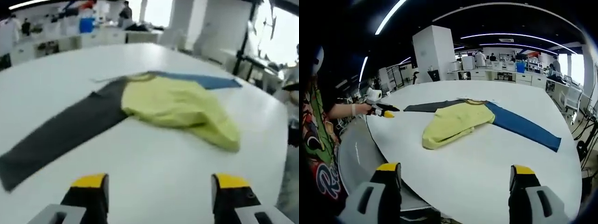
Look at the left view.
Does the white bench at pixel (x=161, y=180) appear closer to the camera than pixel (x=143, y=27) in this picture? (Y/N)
Y

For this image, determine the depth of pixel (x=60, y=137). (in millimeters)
Somewhere near 244 millimeters.

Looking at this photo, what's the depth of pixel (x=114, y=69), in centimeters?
Roughly 56.9 centimeters from the viewpoint.

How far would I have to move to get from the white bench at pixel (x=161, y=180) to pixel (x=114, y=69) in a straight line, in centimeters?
Looks like 48.6 centimeters.

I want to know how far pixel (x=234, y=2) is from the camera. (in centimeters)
Roughly 313.8 centimeters from the viewpoint.

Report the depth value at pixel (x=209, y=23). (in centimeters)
About 403.3 centimeters.

